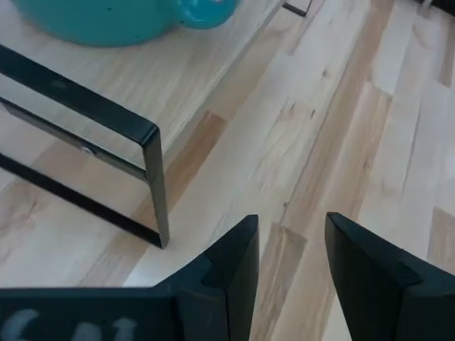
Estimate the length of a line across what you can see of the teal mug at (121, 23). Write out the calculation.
Physical span ≈ 10.1 cm
Endpoints: (33, 23), (222, 23)
Apparent span = 222 - 33 = 189 px
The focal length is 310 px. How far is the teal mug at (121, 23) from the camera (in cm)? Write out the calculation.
Depth = focal length · physical span / apparent span = 310 · 10.1 / 189 = 16.6 cm
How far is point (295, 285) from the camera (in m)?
0.290
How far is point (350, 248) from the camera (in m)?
0.082
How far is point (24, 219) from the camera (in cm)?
25.7
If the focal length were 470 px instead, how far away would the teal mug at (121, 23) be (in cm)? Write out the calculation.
Depth = focal length · physical span / apparent span = 470 · 10.1 / 189 = 25.1 cm
